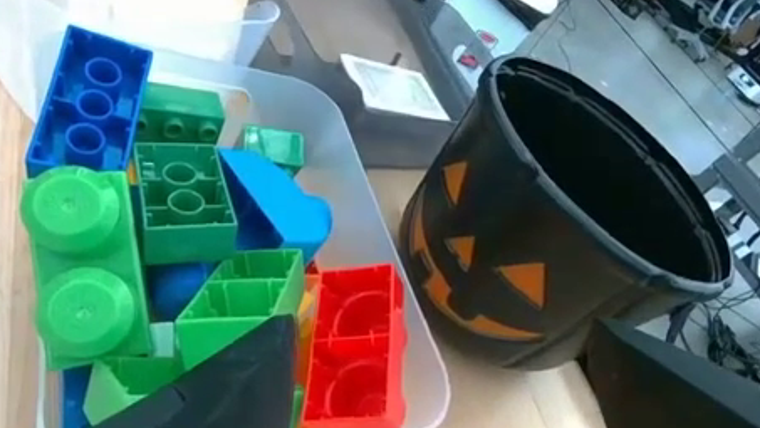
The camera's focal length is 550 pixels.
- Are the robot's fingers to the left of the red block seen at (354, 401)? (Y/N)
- N
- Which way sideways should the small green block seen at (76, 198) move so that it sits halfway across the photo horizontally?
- Right
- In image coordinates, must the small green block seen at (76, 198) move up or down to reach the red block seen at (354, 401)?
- Down
